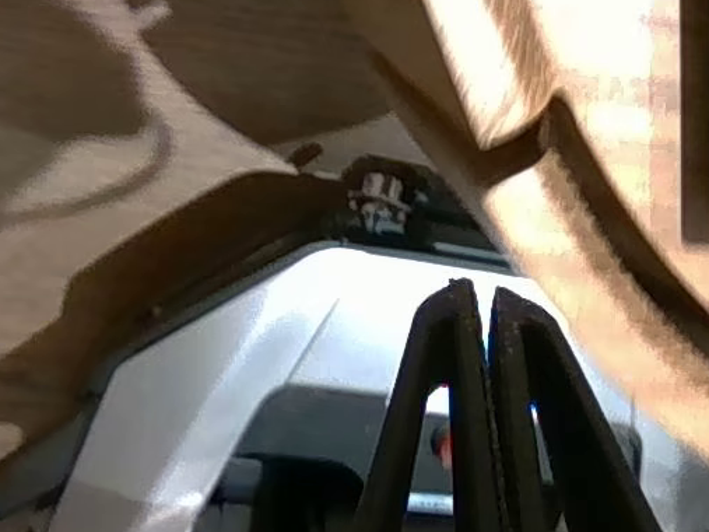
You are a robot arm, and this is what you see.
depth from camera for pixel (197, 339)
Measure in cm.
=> It's roughly 53.9 centimetres from the lens.
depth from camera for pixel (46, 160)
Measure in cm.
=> It's roughly 72.7 centimetres from the lens.
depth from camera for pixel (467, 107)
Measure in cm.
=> It's roughly 16.3 centimetres from the lens.
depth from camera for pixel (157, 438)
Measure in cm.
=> It's roughly 55.6 centimetres from the lens.
